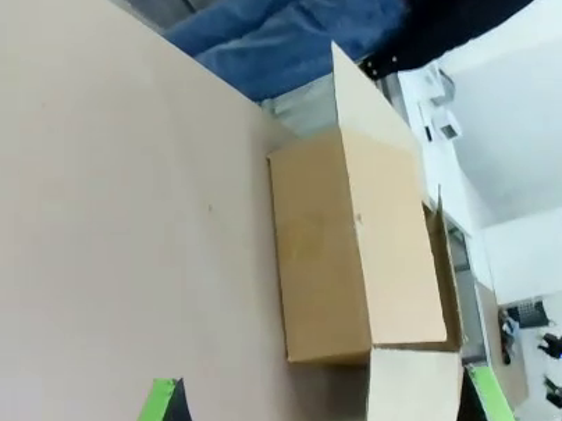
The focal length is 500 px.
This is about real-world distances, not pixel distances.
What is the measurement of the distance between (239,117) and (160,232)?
0.695 feet

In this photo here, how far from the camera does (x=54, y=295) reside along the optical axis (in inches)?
12.40

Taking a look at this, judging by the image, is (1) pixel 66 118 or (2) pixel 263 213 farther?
(2) pixel 263 213

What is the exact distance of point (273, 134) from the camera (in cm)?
63.8

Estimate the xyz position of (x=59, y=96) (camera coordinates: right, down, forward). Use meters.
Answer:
(-0.173, -0.090, 0.363)

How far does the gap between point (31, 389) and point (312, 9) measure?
41.85 inches

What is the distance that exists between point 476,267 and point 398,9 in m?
1.298

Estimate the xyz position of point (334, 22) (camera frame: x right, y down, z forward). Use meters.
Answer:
(0.124, -0.440, 1.124)

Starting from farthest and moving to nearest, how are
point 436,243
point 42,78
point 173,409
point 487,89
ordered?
point 487,89, point 436,243, point 42,78, point 173,409

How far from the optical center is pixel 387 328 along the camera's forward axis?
0.483 meters

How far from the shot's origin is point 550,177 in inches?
112.87

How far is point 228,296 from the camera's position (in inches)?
18.50

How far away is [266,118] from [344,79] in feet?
0.366

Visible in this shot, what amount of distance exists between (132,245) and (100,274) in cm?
4.3

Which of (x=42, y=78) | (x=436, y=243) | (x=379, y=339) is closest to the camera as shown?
(x=42, y=78)

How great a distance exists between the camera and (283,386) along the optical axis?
1.641 feet

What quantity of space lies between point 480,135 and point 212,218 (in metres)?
2.313

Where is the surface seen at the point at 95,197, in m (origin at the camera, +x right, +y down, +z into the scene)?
(-0.142, -0.010, 0.369)

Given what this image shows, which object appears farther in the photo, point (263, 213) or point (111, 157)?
point (263, 213)

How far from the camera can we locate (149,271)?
1.299ft

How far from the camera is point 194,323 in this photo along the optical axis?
0.420 meters

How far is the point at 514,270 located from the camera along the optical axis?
7.118 ft

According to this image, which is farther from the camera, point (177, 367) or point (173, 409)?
point (177, 367)
